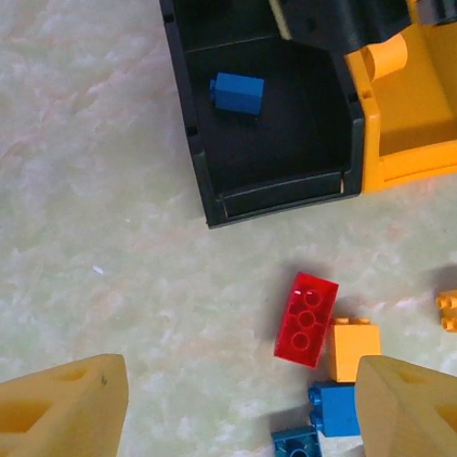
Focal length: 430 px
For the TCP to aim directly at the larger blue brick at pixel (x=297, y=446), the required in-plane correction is 39 mm to the right and 211 mm down.
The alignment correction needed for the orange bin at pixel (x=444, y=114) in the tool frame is 176 mm to the right and 31 mm down.
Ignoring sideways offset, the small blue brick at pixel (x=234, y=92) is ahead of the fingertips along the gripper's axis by 277 mm.
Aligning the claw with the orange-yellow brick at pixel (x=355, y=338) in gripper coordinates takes 80 mm to the right and 149 mm down.
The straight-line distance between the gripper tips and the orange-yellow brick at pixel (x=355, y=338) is 228 mm.
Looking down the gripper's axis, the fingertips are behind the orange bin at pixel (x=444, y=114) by 303 mm.
